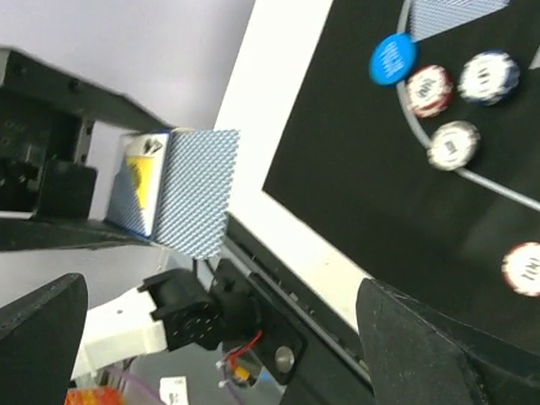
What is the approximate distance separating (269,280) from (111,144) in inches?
12.91

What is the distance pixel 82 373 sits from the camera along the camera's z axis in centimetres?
48.4

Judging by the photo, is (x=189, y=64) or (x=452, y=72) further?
(x=189, y=64)

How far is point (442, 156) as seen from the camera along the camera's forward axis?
0.424 metres

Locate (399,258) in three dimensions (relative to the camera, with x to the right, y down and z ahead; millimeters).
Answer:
(123, 54, 461)

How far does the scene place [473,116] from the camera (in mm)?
423

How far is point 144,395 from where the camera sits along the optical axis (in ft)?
2.758

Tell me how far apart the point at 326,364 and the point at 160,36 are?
1.652 feet

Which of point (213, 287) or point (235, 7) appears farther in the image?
point (235, 7)

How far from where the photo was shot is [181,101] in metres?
0.749

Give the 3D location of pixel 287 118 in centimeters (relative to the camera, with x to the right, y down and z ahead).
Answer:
(2.1, -10.6, 61.5)

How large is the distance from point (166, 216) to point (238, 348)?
387 millimetres

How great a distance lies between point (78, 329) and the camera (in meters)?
0.135

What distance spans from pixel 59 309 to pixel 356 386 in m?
0.420

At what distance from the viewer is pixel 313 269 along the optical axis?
0.549 meters

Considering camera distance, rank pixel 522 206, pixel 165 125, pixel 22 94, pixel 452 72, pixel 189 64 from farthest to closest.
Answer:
pixel 189 64
pixel 452 72
pixel 522 206
pixel 165 125
pixel 22 94

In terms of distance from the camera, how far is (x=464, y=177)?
0.421 m

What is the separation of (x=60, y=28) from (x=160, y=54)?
0.473ft

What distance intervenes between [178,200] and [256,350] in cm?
39.6

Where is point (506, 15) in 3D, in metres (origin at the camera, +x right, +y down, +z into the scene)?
(0.194, -0.154, 0.411)

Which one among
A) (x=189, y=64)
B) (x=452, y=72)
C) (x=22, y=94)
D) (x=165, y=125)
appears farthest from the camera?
(x=189, y=64)

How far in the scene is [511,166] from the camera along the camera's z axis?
392mm

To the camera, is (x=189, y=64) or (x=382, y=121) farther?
(x=189, y=64)
